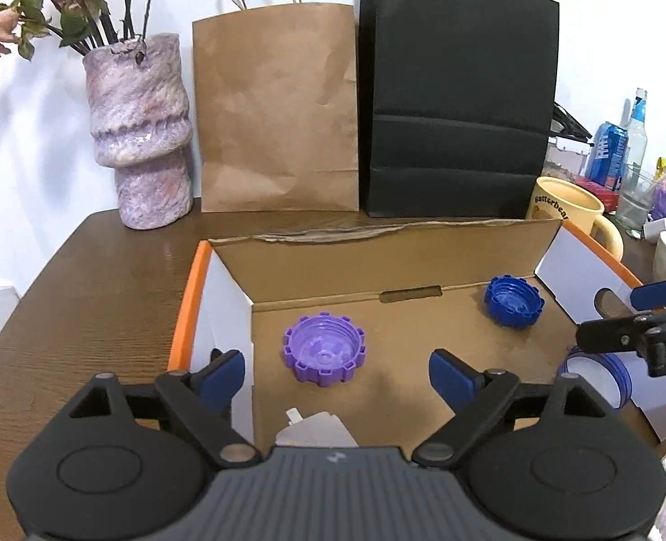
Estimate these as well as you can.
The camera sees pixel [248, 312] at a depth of 10.1 inches.
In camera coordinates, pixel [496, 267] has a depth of 11.8 inches.
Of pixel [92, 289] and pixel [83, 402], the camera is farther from pixel [92, 289].
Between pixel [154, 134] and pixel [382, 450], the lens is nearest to pixel [382, 450].
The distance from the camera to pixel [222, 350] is 7.4 inches.
